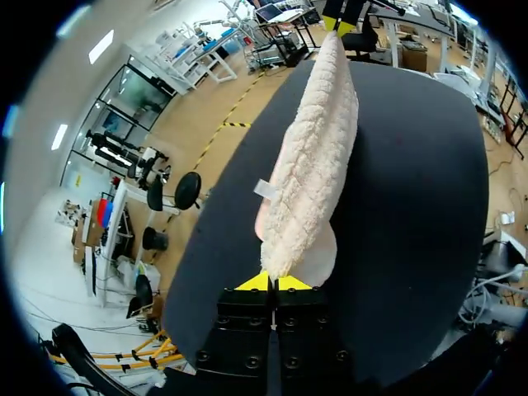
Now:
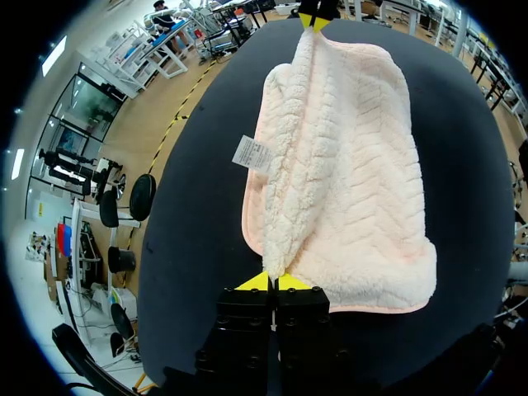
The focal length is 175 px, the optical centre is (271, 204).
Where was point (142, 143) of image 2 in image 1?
[190, 141]
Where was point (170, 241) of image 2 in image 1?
[215, 227]
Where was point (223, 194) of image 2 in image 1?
[250, 206]
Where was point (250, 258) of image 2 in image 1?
[257, 242]
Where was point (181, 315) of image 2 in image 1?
[210, 272]
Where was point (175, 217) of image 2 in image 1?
[221, 213]
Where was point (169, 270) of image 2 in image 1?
[211, 243]
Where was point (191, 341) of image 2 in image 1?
[212, 289]
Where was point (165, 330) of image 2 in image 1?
[195, 282]
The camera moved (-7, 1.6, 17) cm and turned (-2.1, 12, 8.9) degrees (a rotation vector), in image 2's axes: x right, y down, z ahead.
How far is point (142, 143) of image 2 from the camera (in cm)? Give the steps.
Match in image 1: (190, 141)
Lens distortion: too large to triangulate
Depth by eye ≈ 166.3 cm
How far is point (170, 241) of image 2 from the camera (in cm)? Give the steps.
Match in image 1: (215, 227)
Lens distortion: too large to triangulate
Depth by eye ≈ 22.9 cm
